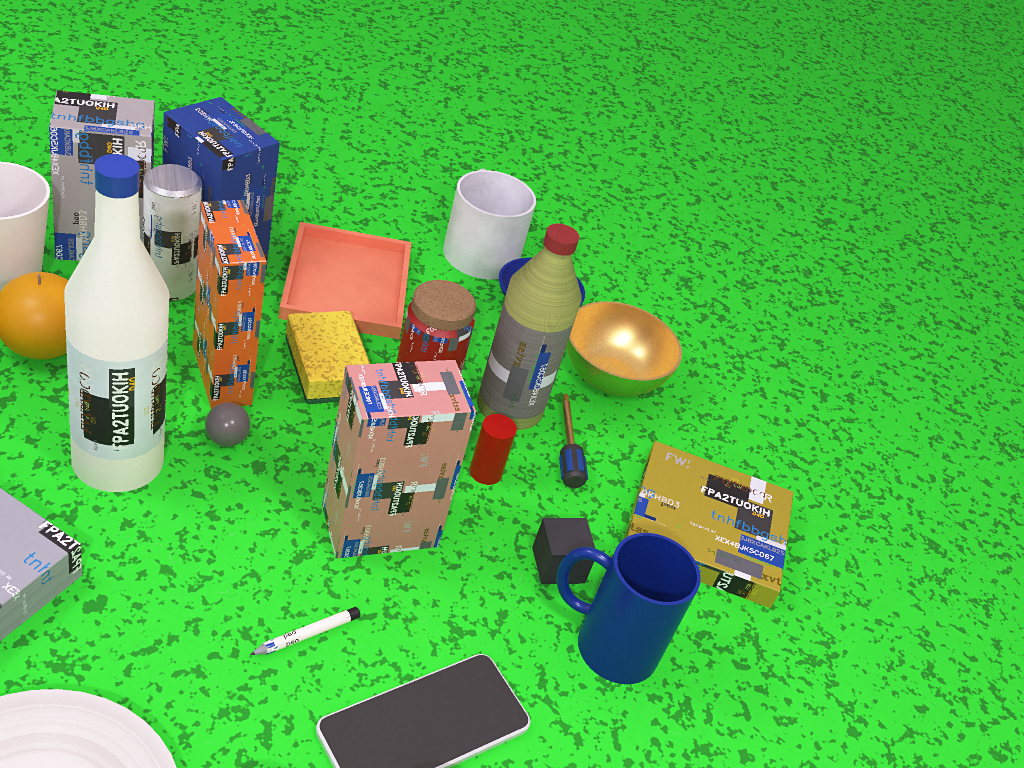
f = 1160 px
How far off is the pen at (307, 631) from whoever took this picture? Give it in millimeters.
Answer: 914
How far off is the box at (716, 520) from the mug at (626, 617)? Give it in millimeters.
Answer: 212
Distance of the pen at (307, 631) relative to the cube at (558, 545)? Give it in millimeters.
Answer: 224
What is the distance between the camera and pixel (442, 755)? Give it in millimeters.
Answer: 863
Can you see whether the box at (716, 520) or the mug at (626, 617) is farther from the camera?
Answer: box
